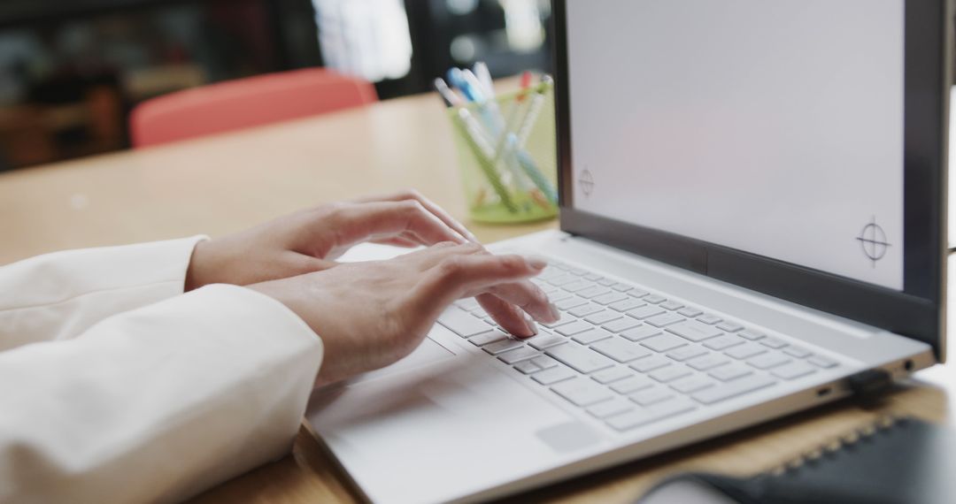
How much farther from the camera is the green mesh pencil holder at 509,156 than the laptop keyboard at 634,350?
0.350 m
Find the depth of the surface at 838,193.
0.760 m
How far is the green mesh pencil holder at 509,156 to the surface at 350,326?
0.389 m
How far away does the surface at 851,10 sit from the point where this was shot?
0.737 m
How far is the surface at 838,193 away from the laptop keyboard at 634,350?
0.147 m
